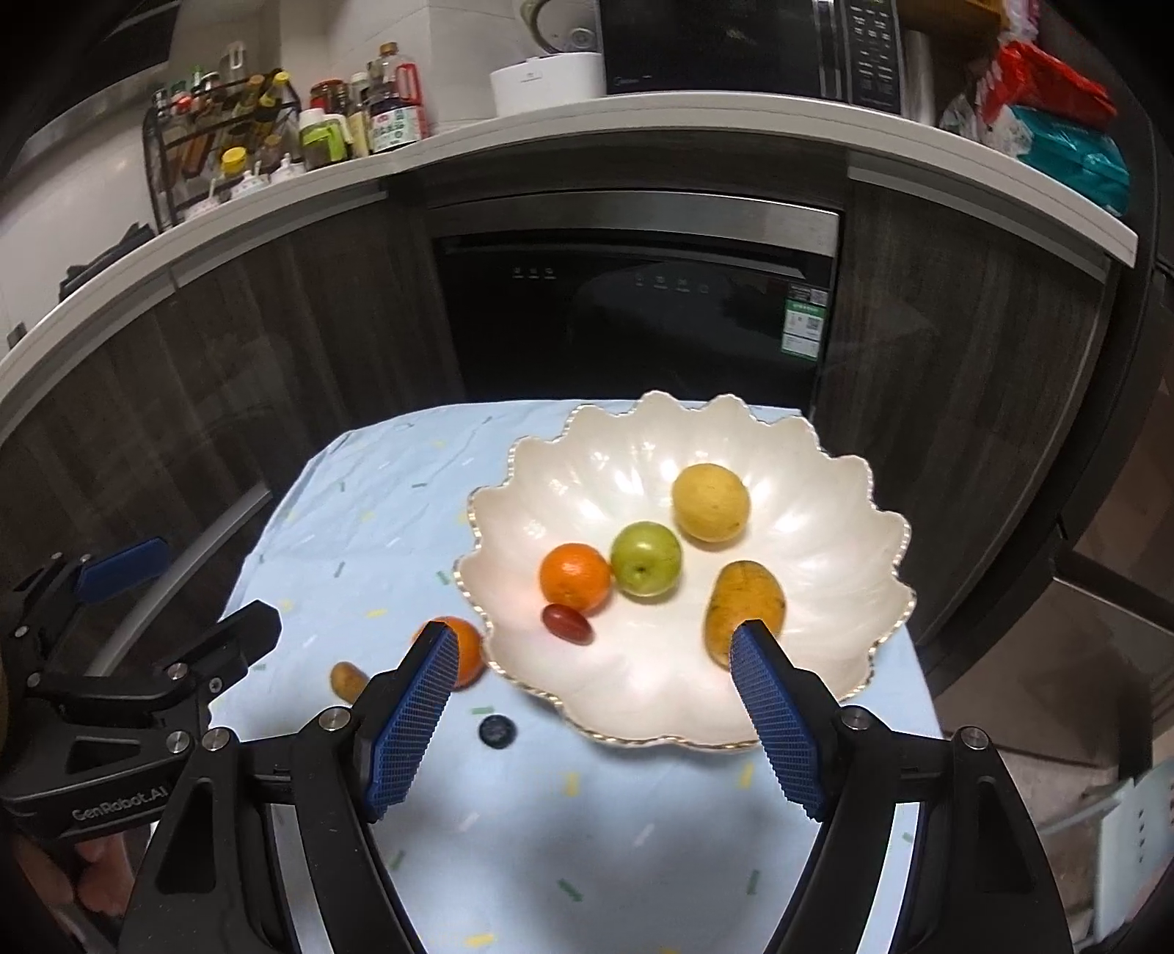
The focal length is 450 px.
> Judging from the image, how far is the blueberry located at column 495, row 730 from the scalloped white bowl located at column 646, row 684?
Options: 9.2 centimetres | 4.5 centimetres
9.2 centimetres
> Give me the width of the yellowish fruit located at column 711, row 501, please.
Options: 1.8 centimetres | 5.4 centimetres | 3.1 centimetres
5.4 centimetres
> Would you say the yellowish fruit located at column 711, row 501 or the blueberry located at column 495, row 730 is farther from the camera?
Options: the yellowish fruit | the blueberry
the yellowish fruit
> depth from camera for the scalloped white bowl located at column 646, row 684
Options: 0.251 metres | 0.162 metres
0.251 metres
